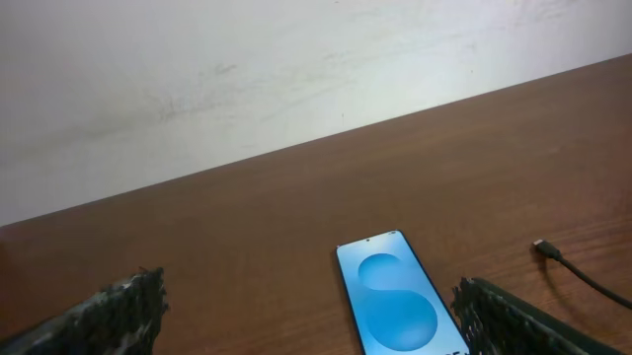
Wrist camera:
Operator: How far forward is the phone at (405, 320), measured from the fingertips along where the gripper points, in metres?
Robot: 0.114 m.
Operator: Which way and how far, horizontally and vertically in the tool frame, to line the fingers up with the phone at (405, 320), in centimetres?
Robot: Right 7.3 cm, down 14.9 cm.
